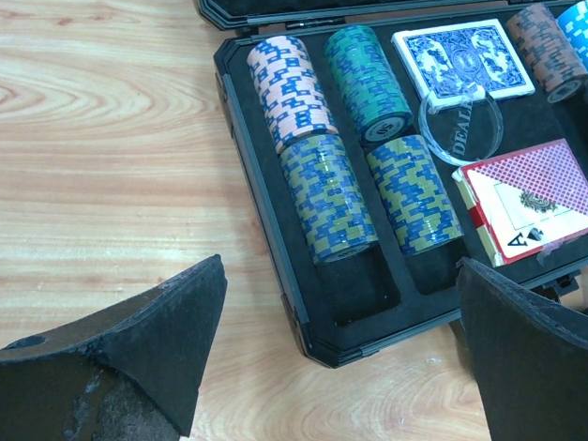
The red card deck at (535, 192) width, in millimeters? about 63 millimeters
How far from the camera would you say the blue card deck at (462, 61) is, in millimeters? about 284 millimeters
